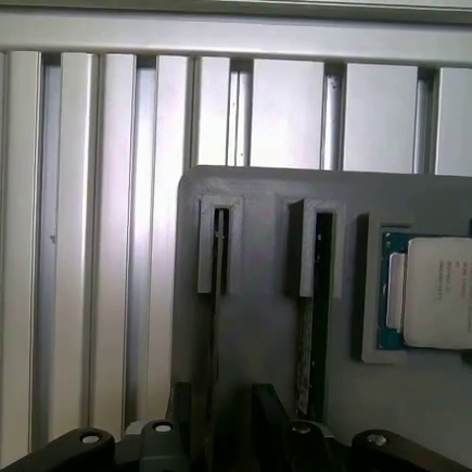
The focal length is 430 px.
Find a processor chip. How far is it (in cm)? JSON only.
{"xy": [455, 273], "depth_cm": 15.9}
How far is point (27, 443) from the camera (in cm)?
17.9
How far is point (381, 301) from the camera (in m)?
0.163
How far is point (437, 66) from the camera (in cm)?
17.9
